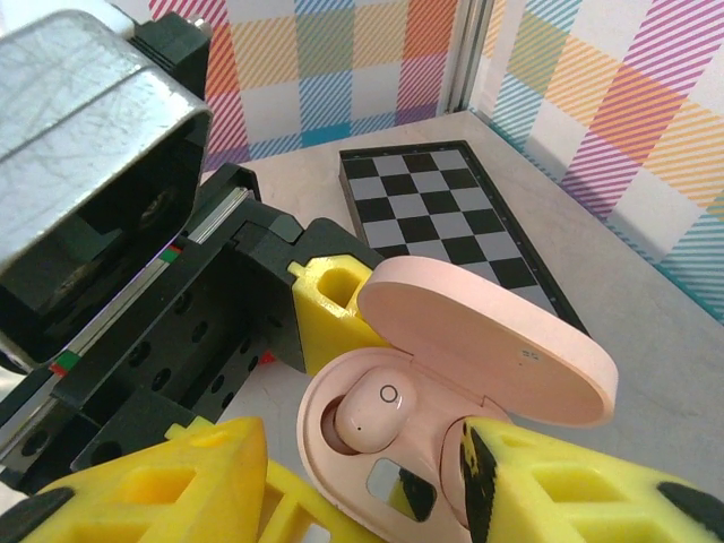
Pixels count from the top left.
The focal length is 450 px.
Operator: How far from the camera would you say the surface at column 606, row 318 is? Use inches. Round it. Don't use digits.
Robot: nineteen inches
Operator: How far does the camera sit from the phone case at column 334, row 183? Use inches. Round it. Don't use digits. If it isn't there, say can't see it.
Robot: can't see it
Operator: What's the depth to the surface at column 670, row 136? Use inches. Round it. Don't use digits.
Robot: twenty inches
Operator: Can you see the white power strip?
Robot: no
